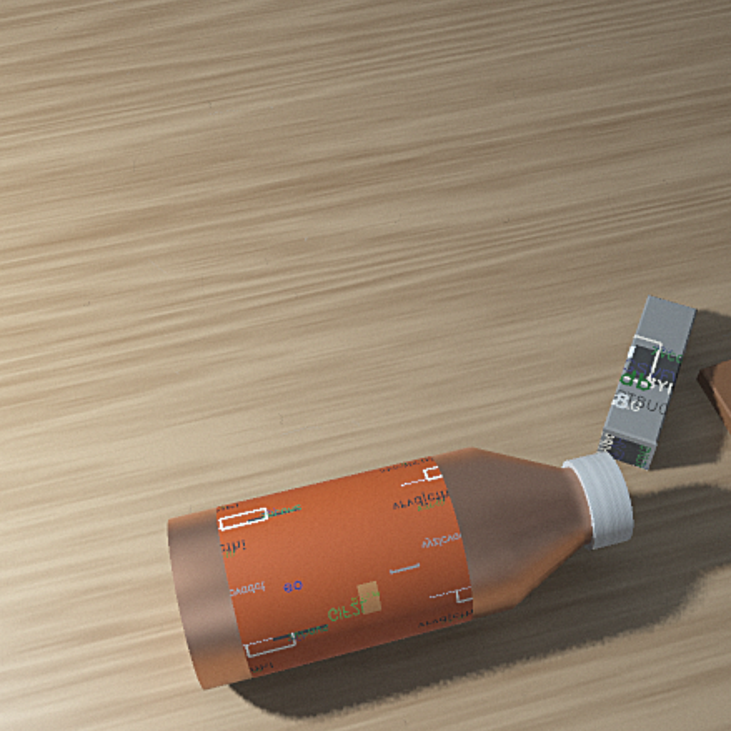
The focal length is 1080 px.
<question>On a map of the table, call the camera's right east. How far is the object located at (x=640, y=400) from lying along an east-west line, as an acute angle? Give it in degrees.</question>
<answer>67</answer>
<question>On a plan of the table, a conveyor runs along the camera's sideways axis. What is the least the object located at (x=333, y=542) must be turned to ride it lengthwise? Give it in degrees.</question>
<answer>14</answer>
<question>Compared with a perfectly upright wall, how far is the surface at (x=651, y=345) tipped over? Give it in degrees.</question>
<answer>90</answer>
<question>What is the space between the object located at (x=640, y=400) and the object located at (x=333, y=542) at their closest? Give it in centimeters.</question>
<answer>2</answer>
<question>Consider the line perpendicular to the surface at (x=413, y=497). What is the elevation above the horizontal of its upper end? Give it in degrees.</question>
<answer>81</answer>
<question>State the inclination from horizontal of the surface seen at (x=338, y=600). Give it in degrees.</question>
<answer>46</answer>
